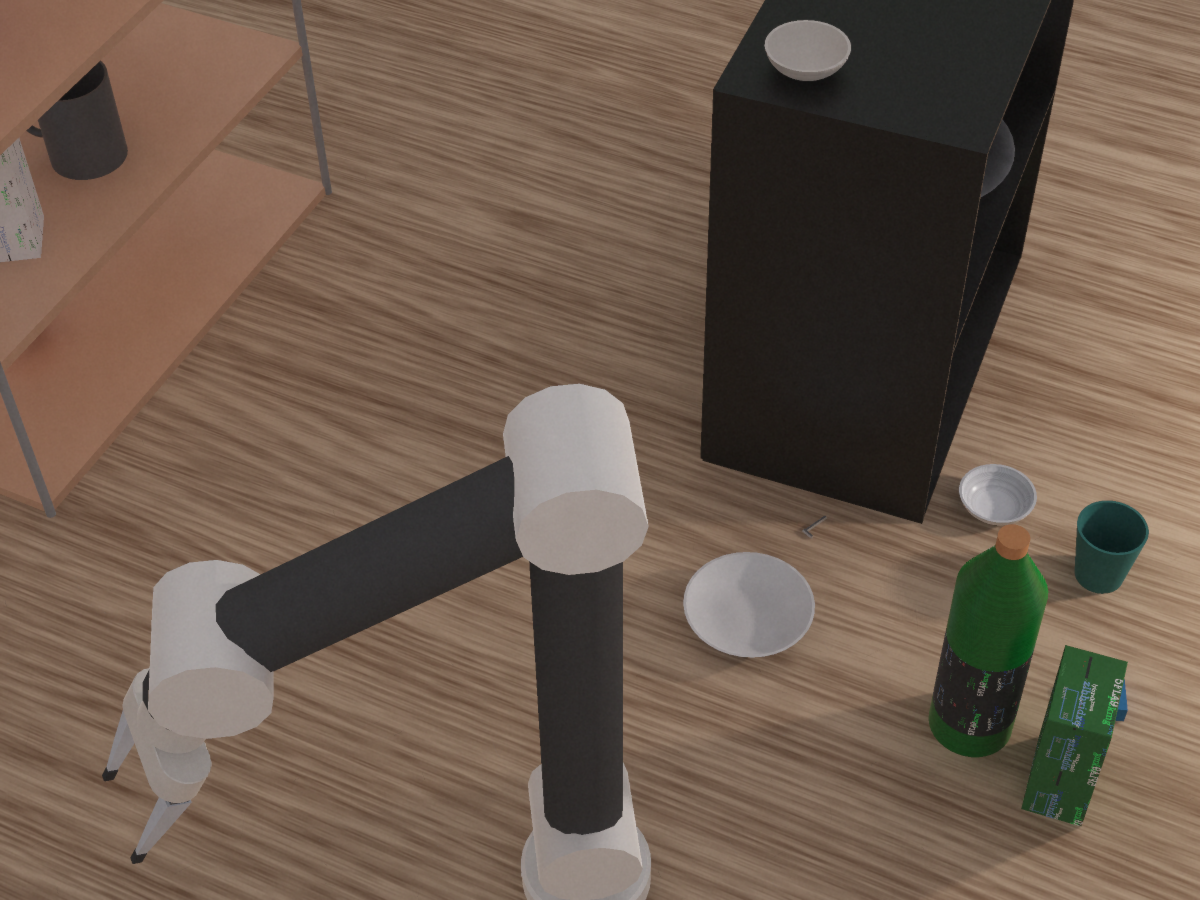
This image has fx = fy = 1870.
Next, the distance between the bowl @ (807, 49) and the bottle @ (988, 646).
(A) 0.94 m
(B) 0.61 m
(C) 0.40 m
B
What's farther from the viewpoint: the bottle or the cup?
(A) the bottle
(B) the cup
B
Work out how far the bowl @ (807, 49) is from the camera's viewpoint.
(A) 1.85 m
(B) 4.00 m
A
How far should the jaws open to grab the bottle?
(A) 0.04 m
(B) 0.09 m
B
